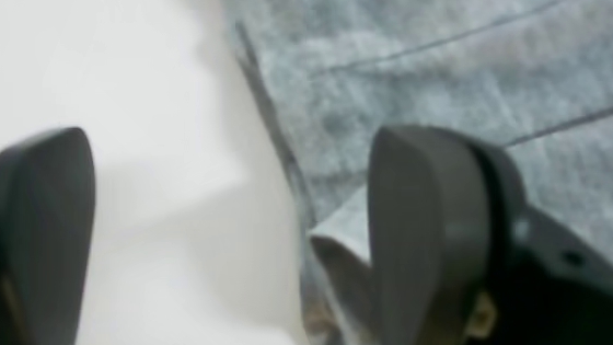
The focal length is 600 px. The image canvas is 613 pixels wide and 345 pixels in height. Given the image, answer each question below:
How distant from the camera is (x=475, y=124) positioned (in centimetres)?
18.0

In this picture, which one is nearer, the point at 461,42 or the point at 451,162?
the point at 451,162

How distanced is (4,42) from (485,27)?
15.8 centimetres

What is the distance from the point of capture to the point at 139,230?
0.21m

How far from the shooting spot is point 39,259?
0.290 ft

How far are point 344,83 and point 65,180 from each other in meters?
0.10

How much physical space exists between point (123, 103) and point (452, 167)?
0.465 ft

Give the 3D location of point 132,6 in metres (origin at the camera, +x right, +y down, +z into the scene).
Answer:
(-0.056, -0.053, 0.189)

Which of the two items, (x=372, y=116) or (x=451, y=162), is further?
(x=372, y=116)

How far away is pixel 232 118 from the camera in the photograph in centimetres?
19.3

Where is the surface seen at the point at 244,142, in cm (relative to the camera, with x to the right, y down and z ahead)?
(-2.1, -0.9, 19.4)

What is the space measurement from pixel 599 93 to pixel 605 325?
11.9 centimetres

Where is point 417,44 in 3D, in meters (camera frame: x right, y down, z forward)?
(0.031, -0.037, 0.178)

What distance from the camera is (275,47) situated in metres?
0.18

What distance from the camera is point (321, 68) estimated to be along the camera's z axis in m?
0.18

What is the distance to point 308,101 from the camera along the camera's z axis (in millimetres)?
187

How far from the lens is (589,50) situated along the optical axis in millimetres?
171

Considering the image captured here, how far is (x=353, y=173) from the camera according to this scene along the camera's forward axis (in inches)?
7.42

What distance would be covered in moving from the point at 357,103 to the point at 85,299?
128 millimetres
